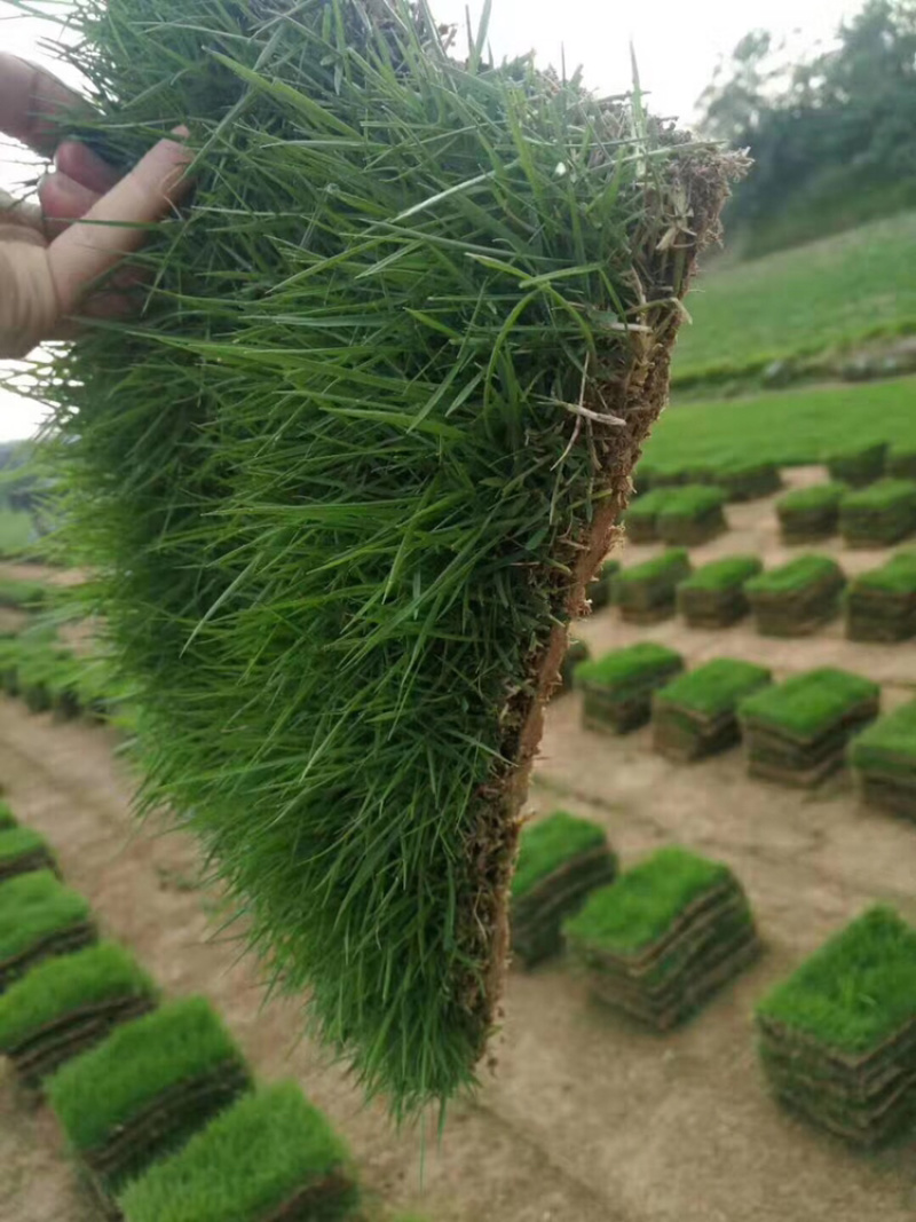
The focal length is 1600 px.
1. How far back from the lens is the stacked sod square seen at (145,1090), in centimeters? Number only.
280
